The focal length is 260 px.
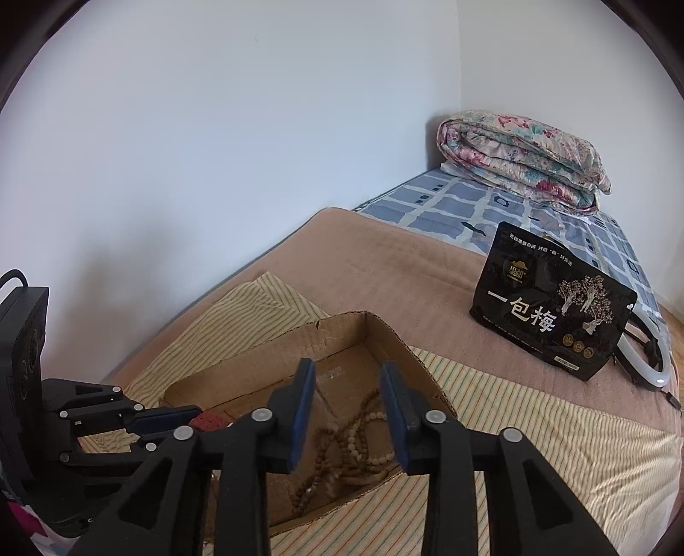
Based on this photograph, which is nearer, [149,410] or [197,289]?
[149,410]

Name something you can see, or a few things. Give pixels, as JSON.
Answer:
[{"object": "ring light", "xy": [650, 364]}, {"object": "brown bead necklace", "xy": [346, 441]}]

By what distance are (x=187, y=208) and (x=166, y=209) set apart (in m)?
0.04

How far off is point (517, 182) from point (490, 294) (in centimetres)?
79.7

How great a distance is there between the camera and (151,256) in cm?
33.1

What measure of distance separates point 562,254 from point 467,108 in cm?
133.5

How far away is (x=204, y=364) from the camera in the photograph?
318 millimetres

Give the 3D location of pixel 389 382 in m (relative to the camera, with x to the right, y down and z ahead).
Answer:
(0.018, 0.033, 0.099)

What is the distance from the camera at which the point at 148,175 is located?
0.27 meters

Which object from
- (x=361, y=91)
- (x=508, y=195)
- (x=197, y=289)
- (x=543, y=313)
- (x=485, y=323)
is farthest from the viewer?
(x=508, y=195)

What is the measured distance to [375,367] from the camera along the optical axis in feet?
1.00

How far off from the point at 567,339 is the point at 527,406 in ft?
0.36

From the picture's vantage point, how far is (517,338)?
0.32 meters

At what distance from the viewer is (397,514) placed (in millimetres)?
183

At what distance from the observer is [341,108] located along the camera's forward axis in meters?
0.51

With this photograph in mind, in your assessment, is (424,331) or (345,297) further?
(345,297)

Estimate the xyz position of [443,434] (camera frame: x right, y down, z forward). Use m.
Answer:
(0.030, 0.042, 0.069)

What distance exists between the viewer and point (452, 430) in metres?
0.07
